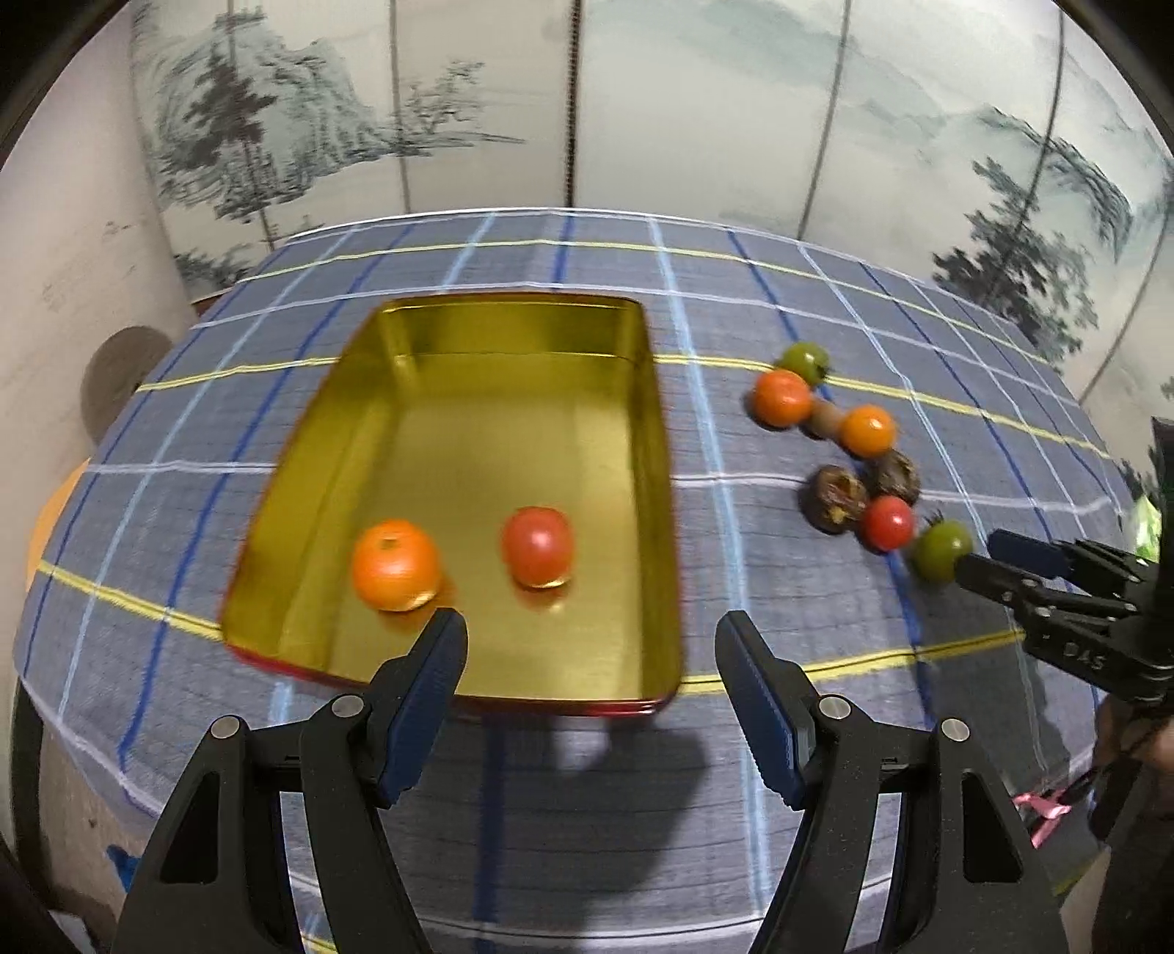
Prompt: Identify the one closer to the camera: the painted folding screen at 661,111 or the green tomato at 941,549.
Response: green tomato

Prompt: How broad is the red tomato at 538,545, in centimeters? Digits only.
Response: 3.1

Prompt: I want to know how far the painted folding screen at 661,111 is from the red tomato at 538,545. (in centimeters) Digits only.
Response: 86.9

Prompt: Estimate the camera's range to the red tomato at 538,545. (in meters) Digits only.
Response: 0.180

